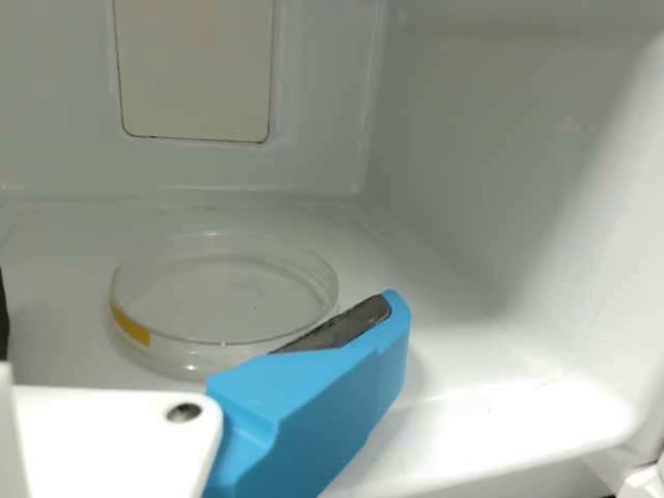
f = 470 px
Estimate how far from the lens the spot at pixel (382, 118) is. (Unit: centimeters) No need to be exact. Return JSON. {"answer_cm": 35}
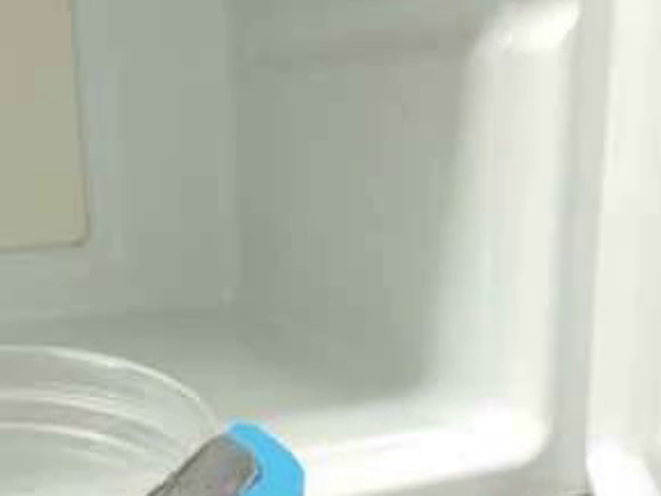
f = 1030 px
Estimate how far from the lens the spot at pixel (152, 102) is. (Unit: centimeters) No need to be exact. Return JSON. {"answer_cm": 53}
